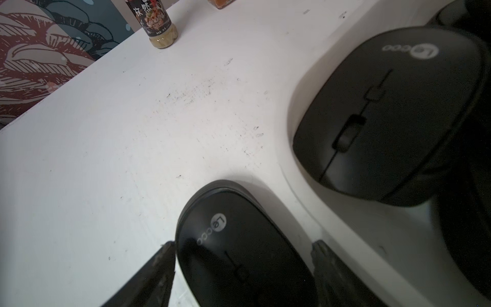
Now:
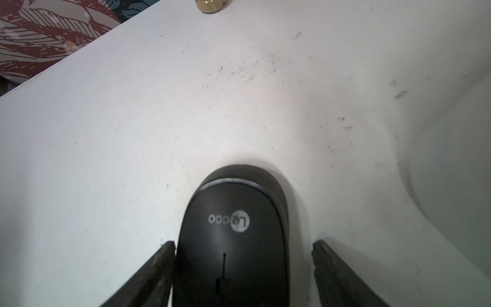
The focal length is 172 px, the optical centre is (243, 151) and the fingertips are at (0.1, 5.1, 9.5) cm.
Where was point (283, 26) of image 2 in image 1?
[218, 54]
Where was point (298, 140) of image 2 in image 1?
[222, 149]
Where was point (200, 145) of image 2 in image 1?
[148, 161]
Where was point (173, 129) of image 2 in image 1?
[128, 150]
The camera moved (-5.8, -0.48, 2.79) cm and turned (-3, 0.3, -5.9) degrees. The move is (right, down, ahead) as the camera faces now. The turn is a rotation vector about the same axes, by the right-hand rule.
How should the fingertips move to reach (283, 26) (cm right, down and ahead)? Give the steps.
Same point in image 1: (218, 54)
Lens distortion: small
Corrected for the turn = (218, 54) rotated by (3, -0.3, 5.9) degrees = (227, 39)
Shift in x = 227 - 283 = -56 px
Pixels from centre = 227 - 243 = -16 px
Depth = (focal length * move right - pixels from centre * move ahead) / shift = (172 * (-5.8) - (-16) * 2.79) / (-56) = (-997.6 - (-44.64)) / (-56) = -952.96 / (-56) = 17.0 cm
Right of the camera ~ 3.9 cm
Down from the camera ~ -11.5 cm
From the fingertips = (right, down, depth) - fingertips = (3.9, -11.5, 17.0) - (0.1, 5.1, 9.5) = (3.8, -16.6, 7.5) cm
Is that point where the fingertips would close? no
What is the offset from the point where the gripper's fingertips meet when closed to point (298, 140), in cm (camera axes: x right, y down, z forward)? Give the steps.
Same point in image 1: (222, 149)
Lens distortion: small
Corrected for the turn = (222, 149) rotated by (3, -0.3, 5.9) degrees = (222, 138)
Shift in x = 222 - 298 = -76 px
Pixels from centre = 222 - 243 = -21 px
Depth = (focal length * move right - pixels from centre * move ahead) / shift = (172 * (-5.8) - (-21) * 2.79) / (-76) = (-997.6 - (-58.59)) / (-76) = -939.01 / (-76) = 12.4 cm
Right of the camera = (x - centre x) * depth / focal length = (298 - 243) * 12.4 / 172 = 4.0 cm
Down from the camera = (y - centre y) * depth / focal length = (140 - 151) * 12.4 / 172 = -0.8 cm
From the fingertips = (right, down, depth) - fingertips = (4.0, -0.8, 12.4) - (0.1, 5.1, 9.5) = (3.9, -5.9, 2.9) cm
Is that point where the fingertips would close? no
